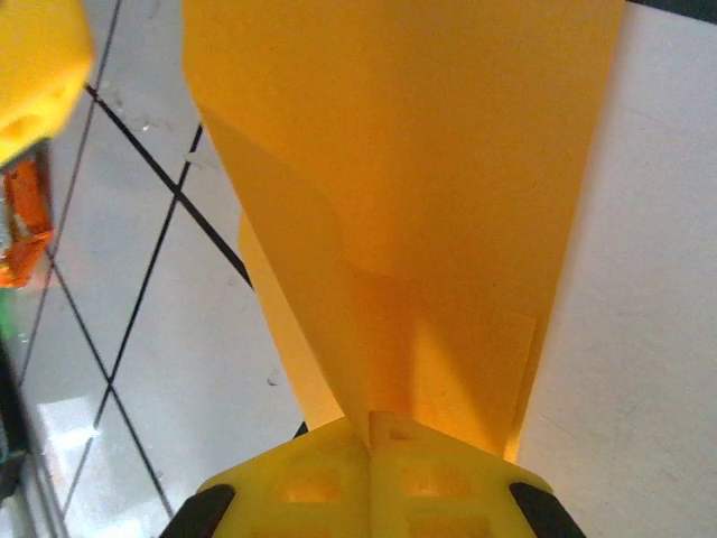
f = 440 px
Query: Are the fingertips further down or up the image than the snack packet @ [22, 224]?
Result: Down.
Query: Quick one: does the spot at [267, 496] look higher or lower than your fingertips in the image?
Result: Lower.
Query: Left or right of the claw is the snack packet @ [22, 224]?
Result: Left.
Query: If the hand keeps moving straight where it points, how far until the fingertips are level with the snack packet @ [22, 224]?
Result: Roughly 6.5 inches.
